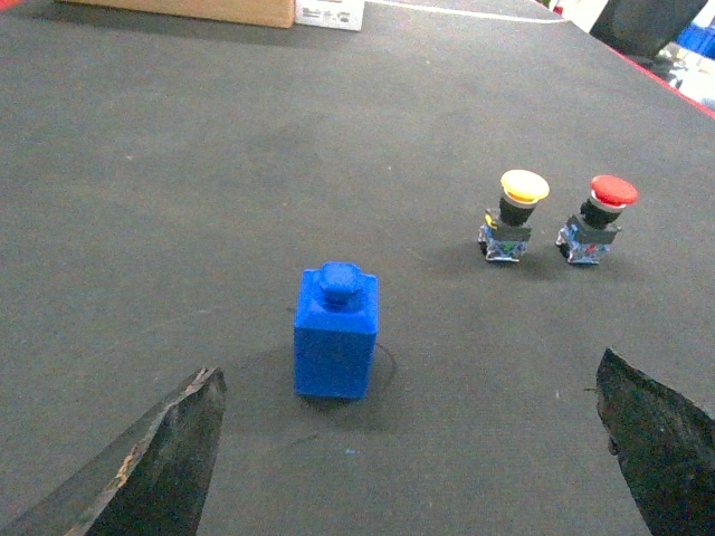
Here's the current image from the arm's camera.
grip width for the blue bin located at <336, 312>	4.5 cm
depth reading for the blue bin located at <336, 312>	24.8 cm
